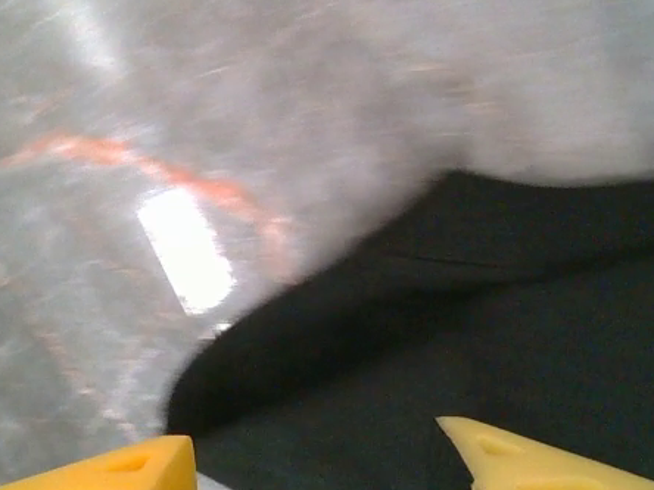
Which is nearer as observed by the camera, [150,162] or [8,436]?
[150,162]

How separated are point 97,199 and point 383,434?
104 millimetres

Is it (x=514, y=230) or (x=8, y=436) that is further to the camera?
(x=8, y=436)

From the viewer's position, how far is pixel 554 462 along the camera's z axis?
3.01 inches

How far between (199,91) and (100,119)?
3.0 centimetres

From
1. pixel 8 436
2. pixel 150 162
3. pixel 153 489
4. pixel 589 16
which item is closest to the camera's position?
pixel 153 489

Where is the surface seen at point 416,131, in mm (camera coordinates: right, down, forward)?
(23, -29, 149)

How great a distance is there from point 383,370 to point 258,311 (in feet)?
0.126

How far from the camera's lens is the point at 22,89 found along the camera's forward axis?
161 mm

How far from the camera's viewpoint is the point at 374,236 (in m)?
0.155

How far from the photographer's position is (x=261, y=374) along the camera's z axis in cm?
16.4

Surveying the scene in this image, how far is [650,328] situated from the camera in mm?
149

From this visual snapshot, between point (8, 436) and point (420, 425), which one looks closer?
point (420, 425)

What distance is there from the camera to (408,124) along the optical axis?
0.488 feet

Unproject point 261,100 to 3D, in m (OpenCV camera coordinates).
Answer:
(-0.017, -0.038, 0.152)

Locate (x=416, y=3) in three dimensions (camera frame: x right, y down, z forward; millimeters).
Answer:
(22, -60, 143)

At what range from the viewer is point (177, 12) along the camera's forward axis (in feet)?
0.495

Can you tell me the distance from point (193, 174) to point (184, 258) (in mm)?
24

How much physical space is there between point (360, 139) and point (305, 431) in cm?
8.2

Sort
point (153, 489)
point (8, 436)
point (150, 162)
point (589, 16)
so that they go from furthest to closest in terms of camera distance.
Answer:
point (8, 436) > point (150, 162) > point (589, 16) > point (153, 489)

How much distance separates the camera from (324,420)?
16.2 centimetres

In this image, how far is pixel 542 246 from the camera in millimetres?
149

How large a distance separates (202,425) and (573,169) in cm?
12.3
